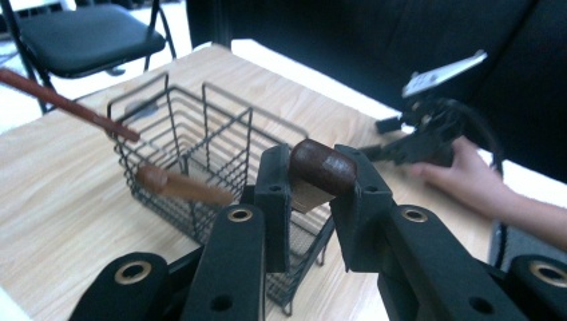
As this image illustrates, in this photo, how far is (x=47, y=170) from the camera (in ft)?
1.154

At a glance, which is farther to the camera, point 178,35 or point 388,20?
point 178,35

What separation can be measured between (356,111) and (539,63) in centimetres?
84.0

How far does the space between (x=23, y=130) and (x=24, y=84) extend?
0.922 ft

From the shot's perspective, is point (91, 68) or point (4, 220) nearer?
point (4, 220)

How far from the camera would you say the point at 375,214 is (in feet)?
0.259

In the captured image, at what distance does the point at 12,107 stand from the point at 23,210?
1559 millimetres

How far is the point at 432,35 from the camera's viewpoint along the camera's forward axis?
3.546 ft

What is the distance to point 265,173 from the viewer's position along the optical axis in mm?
90

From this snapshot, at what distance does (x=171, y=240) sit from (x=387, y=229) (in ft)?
0.941

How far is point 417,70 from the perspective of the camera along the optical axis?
1.193 m

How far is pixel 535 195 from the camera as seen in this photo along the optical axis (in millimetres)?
434

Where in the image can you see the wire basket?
(201, 126)

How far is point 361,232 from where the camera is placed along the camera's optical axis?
3.18 inches

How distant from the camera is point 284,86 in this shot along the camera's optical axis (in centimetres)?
54.8

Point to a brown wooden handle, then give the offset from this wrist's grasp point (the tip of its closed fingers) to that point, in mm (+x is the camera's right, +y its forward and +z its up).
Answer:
(324,166), offset (2, -32, 6)

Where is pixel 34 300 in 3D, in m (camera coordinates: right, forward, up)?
(-0.222, 0.257, -0.124)

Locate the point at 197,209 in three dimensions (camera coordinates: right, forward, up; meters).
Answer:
(-0.100, 0.336, -0.056)
